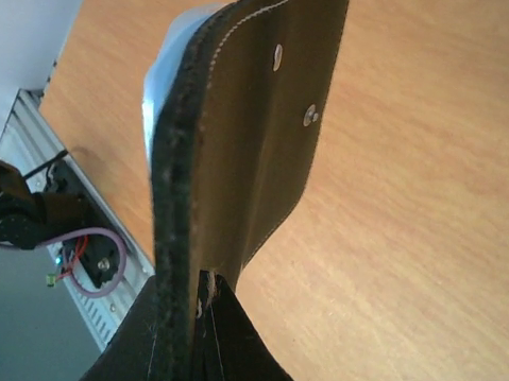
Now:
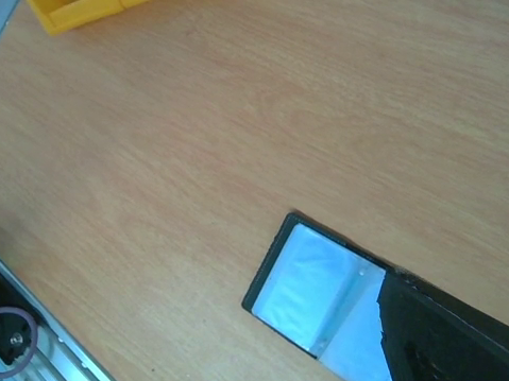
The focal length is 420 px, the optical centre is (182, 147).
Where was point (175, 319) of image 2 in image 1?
[259, 258]
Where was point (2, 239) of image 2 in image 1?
[96, 166]
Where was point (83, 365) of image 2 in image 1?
hidden
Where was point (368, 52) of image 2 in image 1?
out of view
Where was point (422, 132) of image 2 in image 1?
out of view
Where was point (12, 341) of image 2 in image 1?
[99, 265]
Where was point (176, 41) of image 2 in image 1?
out of view
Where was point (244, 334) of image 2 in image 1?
[342, 284]
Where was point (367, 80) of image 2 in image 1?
out of view
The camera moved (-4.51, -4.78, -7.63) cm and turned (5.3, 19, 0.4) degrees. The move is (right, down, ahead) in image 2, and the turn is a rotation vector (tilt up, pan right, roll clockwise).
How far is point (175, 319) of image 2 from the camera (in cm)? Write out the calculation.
In image 1: (259, 258)
Lens distortion: small
Corrected for the turn = (259, 258) rotated by (-5.3, -19, -0.4) degrees = (119, 300)
Disparity in x = 119 − 175 = -56 px
Pixels from centre = 119 − 182 = -63 px
Depth = (focal length × move right − pixels from centre × move ahead) / disparity = (420 × (-4.51) − (-63) × (-7.63)) / (-56) = (-1894.2 − 480.69) / (-56) = -2374.89 / (-56) = 42.4 cm
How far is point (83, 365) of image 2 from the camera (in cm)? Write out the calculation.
In image 1: hidden, so can't triangulate
Depth by eye ≈ 46.5 cm
